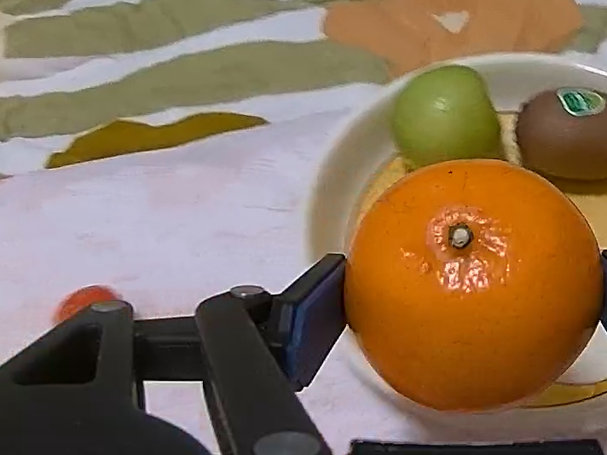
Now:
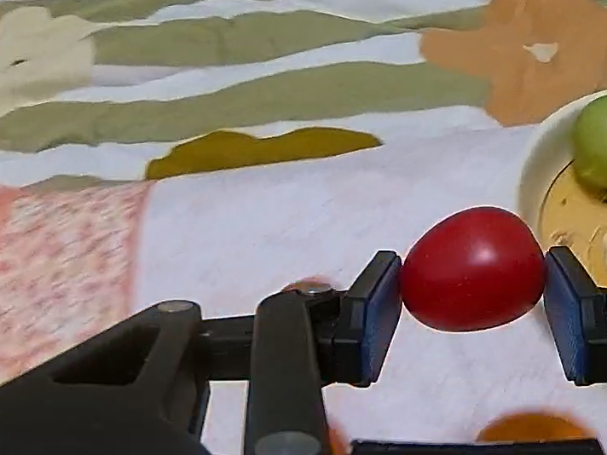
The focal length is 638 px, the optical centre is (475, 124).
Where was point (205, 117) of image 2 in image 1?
[107, 106]
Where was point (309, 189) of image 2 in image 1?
[128, 185]
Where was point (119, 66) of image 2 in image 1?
[30, 58]
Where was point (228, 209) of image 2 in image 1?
[51, 208]
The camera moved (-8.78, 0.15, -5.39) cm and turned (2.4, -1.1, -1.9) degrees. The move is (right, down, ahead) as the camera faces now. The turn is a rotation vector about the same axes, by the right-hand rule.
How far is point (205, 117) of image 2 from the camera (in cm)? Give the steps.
In image 1: (107, 106)
Lens distortion: too large to triangulate
Estimated depth ≈ 67.5 cm
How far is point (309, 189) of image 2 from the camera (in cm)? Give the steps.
In image 1: (128, 185)
Lens distortion: too large to triangulate
Estimated depth ≈ 36.8 cm
